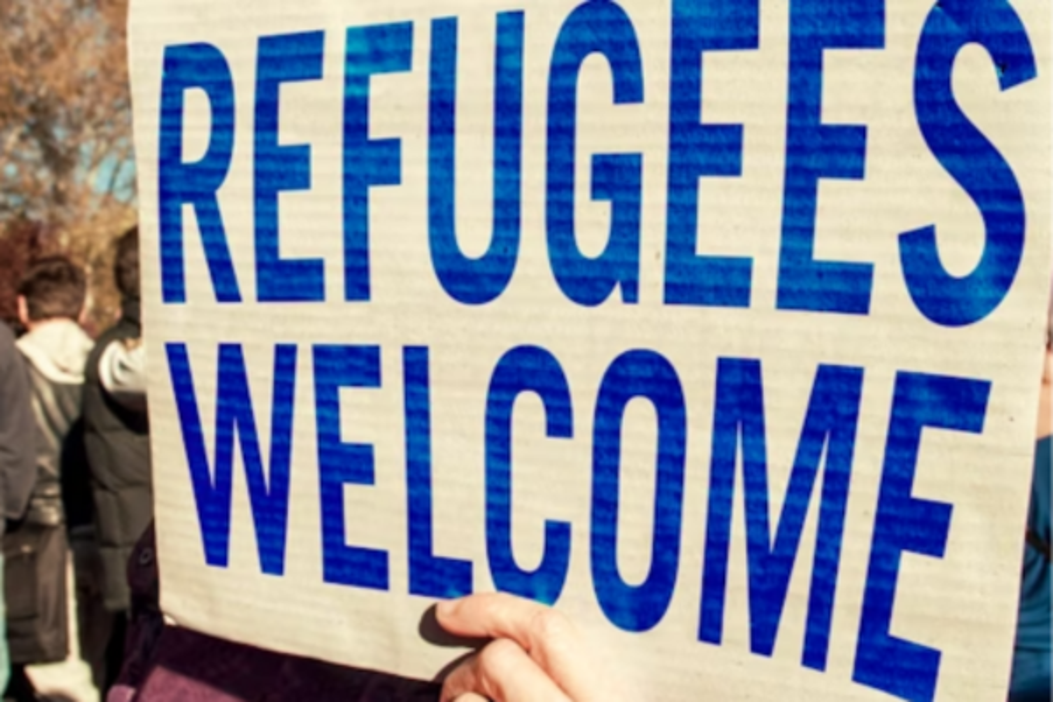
The extra depth of the spot at (248, 14) over the spot at (980, 83) is 0.23 metres.
As the crow flies, the blurred person in background at pixel (120, 446) to the spot at (980, 83) is 3.13 metres.
The z-distance from the camera to the blurred person in background at pixel (120, 446) is 4.13 metres.
distance from the spot at (260, 146) to the spot at (248, 14) is roughly 0.11 metres
